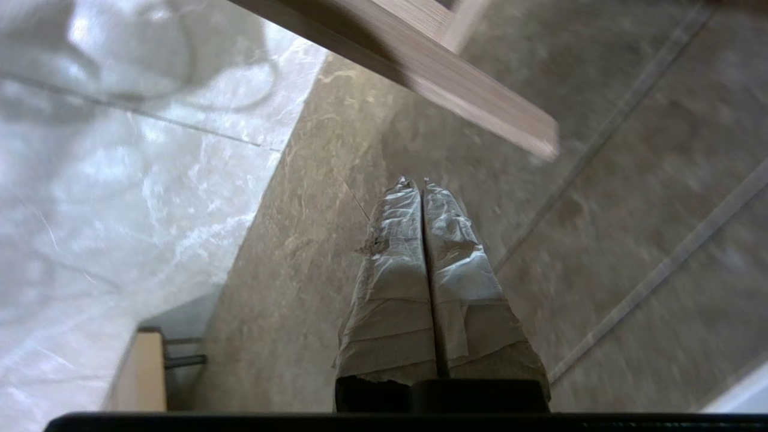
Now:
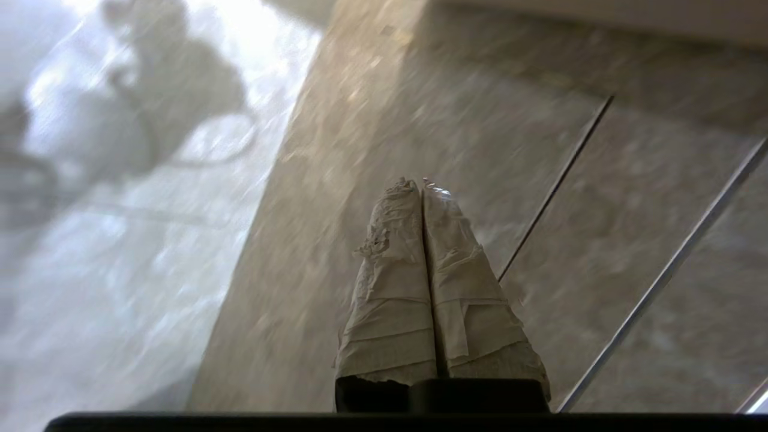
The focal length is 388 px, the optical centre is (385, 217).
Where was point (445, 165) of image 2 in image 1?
[505, 81]
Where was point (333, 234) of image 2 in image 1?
[373, 156]
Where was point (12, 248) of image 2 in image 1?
[57, 141]
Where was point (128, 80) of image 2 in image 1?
out of view
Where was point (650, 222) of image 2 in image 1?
[741, 137]
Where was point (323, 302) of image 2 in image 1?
[356, 222]
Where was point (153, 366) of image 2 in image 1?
[182, 277]
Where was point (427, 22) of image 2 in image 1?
out of view
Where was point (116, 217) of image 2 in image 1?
[156, 121]
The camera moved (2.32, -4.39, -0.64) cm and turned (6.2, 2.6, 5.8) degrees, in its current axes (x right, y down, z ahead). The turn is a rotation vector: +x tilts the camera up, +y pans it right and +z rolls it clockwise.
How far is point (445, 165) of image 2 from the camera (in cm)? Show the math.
In image 1: (505, 81)
Lens distortion: small
Corrected for the turn = (505, 81) rotated by (-6.2, -2.6, -5.8) degrees = (471, 118)
Disparity in y = 118 − 165 = -47 px
Pixels from centre = 118 − 217 = -99 px
Depth = (focal length × move down − pixels from centre × move ahead) / disparity = (388 × (-4.39) − (-99) × (-0.64)) / (-47) = (-1703.32 − 63.36) / (-47) = -1766.68 / (-47) = 37.6 cm
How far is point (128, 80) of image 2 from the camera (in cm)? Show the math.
In image 1: out of view, so can't triangulate
Estimated depth ≈ 51.3 cm
